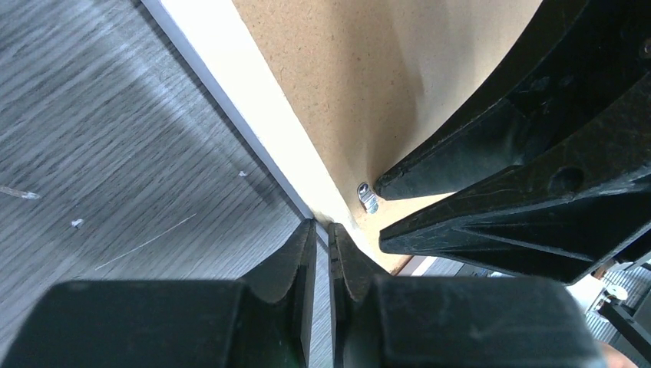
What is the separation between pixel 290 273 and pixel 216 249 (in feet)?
0.219

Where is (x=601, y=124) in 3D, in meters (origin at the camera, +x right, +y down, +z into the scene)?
(0.072, -0.016, 0.086)

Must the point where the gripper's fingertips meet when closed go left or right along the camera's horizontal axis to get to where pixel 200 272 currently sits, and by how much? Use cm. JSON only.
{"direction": "left", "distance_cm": 5.0}

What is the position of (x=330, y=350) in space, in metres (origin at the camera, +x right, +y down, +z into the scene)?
(0.004, 0.124, 0.248)

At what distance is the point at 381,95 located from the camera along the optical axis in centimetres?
14.6

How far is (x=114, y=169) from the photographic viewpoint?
0.333 feet

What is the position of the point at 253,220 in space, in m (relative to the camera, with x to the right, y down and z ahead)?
(-0.031, 0.015, 0.146)

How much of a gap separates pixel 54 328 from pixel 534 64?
13.5cm

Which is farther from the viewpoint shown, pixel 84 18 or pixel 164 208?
pixel 164 208

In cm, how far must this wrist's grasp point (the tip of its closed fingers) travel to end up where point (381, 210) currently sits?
5.0

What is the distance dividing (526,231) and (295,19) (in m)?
0.113

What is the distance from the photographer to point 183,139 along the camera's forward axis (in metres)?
0.111

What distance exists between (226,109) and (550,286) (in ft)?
0.343

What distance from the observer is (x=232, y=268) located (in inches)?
5.91

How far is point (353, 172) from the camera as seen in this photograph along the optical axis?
0.520 feet

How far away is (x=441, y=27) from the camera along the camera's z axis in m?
0.149

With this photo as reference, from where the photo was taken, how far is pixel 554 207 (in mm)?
117

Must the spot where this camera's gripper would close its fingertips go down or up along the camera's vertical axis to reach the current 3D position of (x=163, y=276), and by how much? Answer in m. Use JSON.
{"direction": "down", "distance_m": 0.018}

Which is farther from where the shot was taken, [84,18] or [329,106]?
[329,106]

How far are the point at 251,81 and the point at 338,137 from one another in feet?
0.166

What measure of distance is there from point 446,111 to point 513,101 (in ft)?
0.198

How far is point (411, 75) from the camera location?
0.151 meters

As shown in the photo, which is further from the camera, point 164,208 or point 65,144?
point 164,208

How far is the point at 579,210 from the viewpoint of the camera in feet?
0.374

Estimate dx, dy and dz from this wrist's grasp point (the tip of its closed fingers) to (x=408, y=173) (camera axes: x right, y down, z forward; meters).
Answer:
(0.041, -0.024, 0.003)
